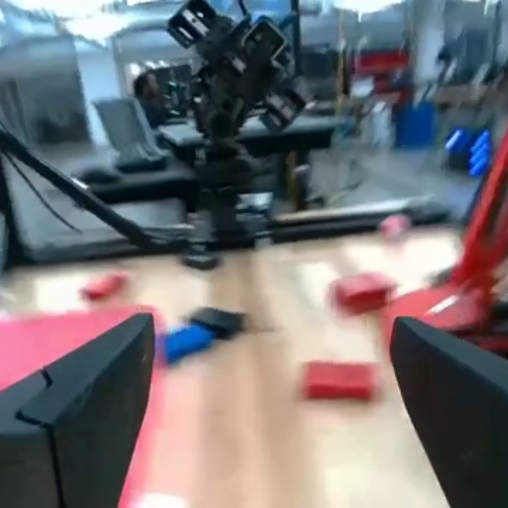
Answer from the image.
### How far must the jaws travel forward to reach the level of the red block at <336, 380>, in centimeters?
The red block at <336, 380>: 22.0 centimeters.

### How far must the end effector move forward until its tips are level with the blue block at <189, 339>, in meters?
0.311 meters.

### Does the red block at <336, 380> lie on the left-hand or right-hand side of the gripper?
Easy: right.

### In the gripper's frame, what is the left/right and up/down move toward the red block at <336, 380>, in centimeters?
The sideways and vertical offset from the gripper's axis to the red block at <336, 380> is 7.4 centimeters to the right and 17.2 centimeters down.

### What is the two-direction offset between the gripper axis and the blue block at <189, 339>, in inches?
It's 2.2 inches to the left and 7.4 inches down in the gripper's frame.

